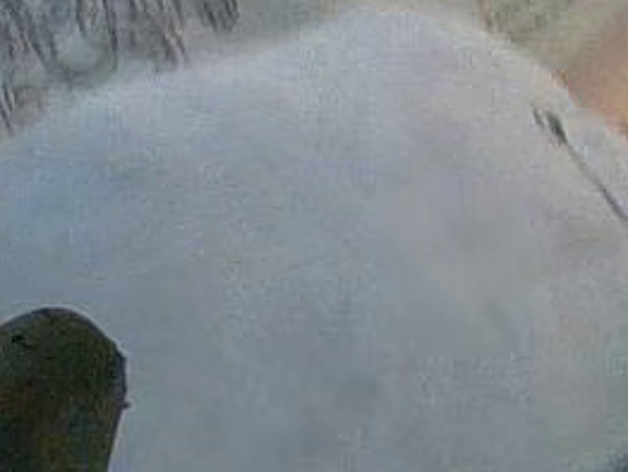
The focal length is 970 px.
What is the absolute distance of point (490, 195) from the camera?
33.8cm

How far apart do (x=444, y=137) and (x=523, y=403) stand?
0.10 meters

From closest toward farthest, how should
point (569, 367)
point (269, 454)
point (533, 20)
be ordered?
point (269, 454) < point (569, 367) < point (533, 20)

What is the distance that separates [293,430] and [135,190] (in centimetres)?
8.5

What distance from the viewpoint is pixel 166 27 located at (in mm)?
474

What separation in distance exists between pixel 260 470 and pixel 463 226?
0.12m

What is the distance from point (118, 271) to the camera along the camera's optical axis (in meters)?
0.27

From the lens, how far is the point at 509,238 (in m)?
0.33

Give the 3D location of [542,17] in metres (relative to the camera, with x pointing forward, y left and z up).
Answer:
(0.712, -0.168, 0.160)

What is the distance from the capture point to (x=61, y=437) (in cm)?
8.6

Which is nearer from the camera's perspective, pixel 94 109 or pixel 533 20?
pixel 94 109

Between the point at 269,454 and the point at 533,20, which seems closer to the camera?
the point at 269,454

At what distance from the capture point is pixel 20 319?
100 millimetres

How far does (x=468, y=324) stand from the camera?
30.6cm

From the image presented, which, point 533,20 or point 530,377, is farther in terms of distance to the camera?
point 533,20

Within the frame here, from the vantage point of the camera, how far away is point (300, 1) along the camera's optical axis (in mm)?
542

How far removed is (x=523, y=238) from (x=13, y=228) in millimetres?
167

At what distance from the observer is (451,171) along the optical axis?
33.7 centimetres

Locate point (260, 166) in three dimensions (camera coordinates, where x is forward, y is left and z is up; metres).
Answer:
(0.309, 0.017, 0.021)

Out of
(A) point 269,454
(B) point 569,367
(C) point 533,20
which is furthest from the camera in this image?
(C) point 533,20

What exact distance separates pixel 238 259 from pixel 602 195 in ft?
0.51

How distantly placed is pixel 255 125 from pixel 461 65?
10.2 cm

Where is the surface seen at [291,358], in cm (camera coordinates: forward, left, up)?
(27.6, 0.7, -3.5)
